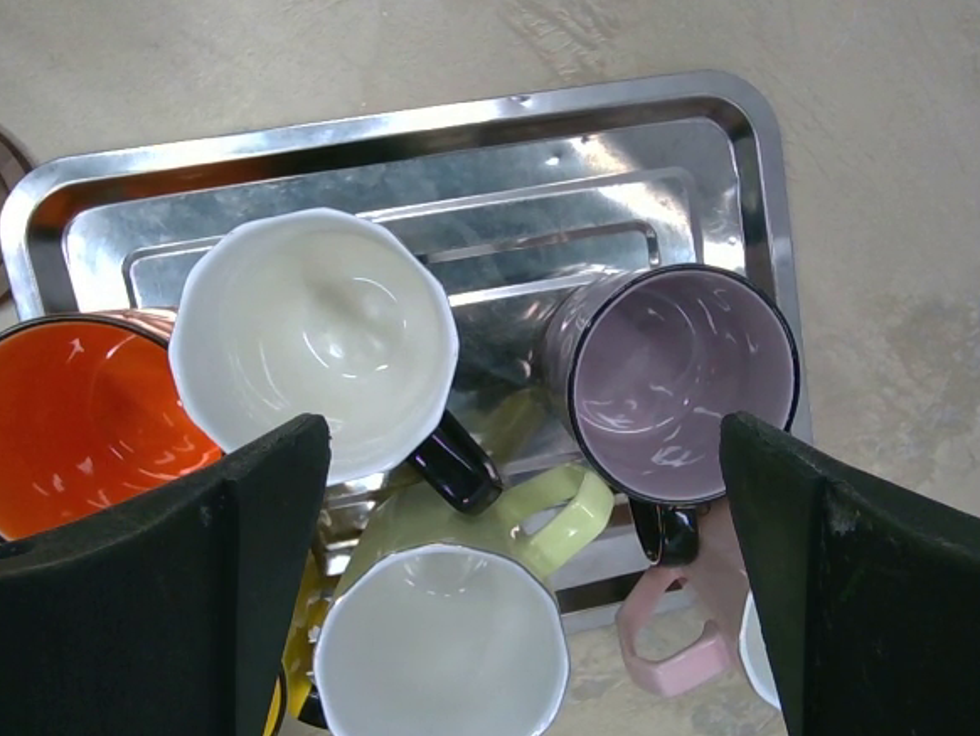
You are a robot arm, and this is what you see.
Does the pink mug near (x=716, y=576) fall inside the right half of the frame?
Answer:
yes
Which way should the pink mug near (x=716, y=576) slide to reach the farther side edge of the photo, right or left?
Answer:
left
